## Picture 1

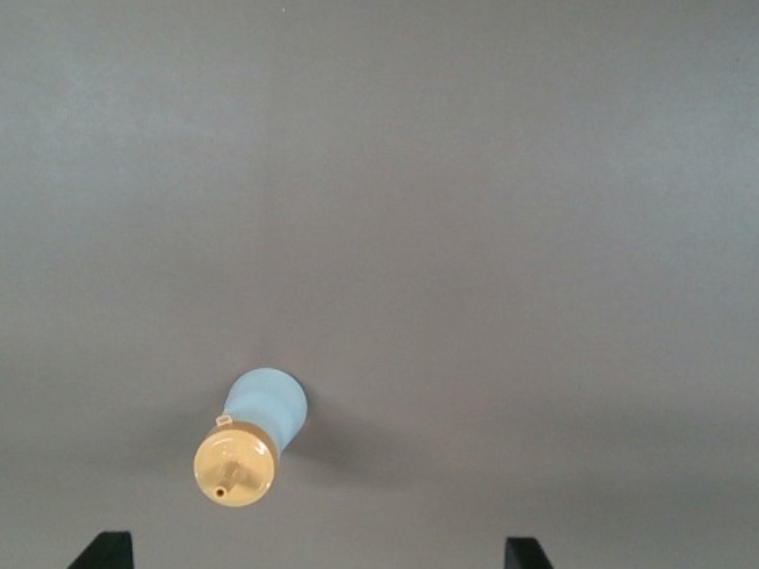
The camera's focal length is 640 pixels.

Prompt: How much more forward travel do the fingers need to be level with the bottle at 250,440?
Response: About 243 mm.

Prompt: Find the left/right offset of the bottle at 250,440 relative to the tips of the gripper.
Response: It comes to 61 mm to the left.

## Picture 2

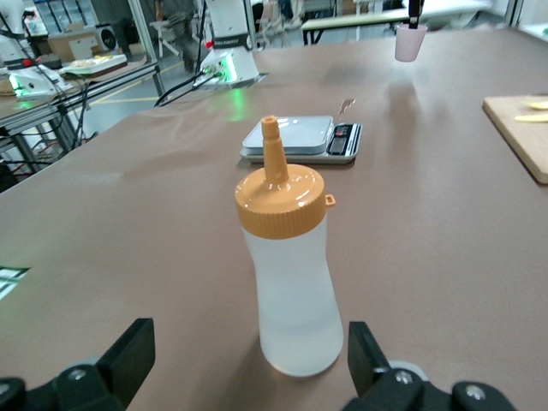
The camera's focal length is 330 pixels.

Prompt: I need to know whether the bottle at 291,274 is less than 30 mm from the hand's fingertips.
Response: no

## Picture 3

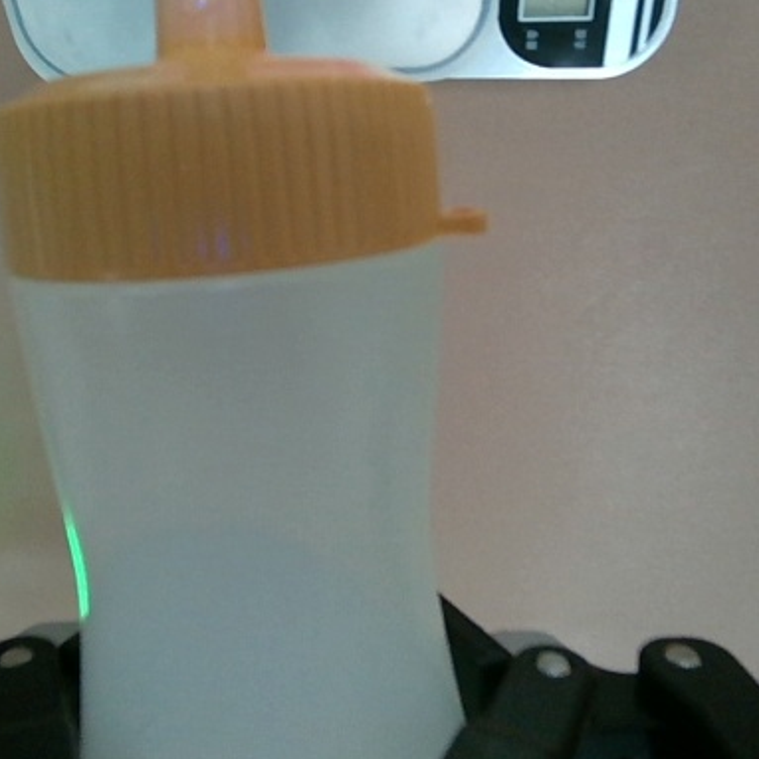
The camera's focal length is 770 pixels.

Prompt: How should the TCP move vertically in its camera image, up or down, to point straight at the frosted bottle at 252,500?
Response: Up, as the camera sees it.

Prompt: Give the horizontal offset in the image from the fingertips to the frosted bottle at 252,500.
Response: Something like 3 mm to the left.

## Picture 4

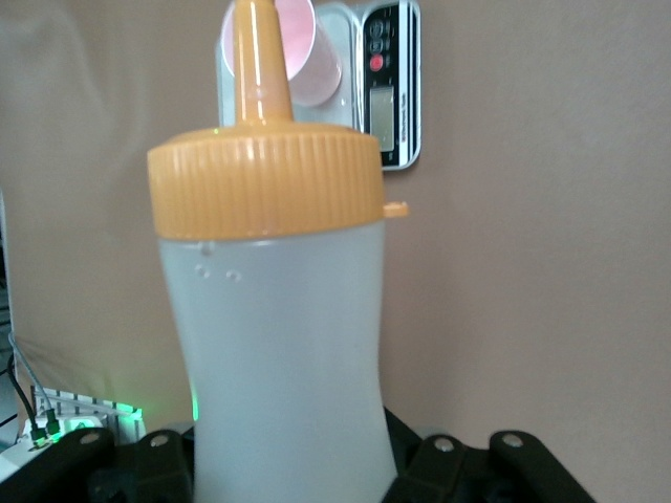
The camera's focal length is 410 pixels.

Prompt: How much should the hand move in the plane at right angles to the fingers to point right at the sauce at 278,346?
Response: Move the gripper 3 mm to the left and 47 mm up.

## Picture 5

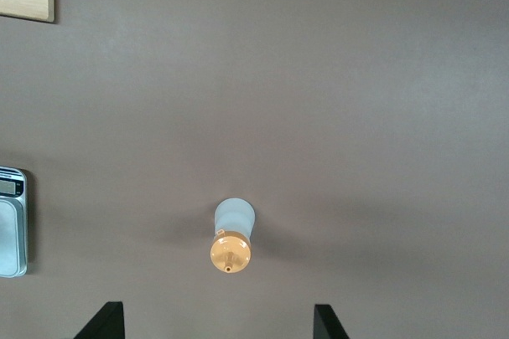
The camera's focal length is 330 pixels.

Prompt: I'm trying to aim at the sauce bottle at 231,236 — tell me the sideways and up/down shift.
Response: It needs 3 mm to the right and 11 mm up.

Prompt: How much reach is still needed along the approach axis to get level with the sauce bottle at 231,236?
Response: It's 111 mm.

